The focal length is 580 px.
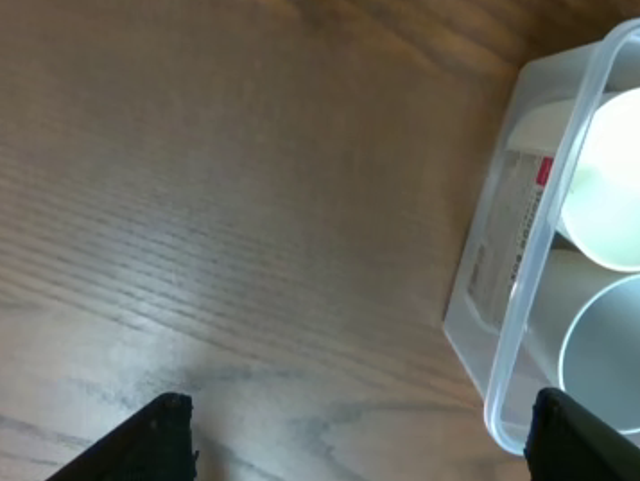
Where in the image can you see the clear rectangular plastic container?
(492, 277)

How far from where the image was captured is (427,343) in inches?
13.38

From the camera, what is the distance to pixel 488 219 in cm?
30.1

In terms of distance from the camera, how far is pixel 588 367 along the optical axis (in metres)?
0.28

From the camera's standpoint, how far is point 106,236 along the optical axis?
0.30 metres

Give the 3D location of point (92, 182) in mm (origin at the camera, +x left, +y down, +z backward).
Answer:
(114, -29, -297)

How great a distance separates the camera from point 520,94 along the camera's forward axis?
0.30 meters

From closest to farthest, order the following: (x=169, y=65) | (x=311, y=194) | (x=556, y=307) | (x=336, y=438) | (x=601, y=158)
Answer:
(x=601, y=158)
(x=556, y=307)
(x=169, y=65)
(x=311, y=194)
(x=336, y=438)

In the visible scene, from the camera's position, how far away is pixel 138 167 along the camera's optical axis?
29.8 centimetres

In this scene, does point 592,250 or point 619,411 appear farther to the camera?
point 619,411

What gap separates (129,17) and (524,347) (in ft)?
0.82

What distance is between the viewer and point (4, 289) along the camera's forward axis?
30.5cm

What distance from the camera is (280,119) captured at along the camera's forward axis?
30.0 cm

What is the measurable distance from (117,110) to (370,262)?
15.3 cm

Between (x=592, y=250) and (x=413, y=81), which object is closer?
(x=592, y=250)

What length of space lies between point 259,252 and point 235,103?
79mm

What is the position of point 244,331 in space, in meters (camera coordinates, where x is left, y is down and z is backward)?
(0.041, 0.050, -0.325)

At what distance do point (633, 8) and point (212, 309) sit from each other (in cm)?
28.4
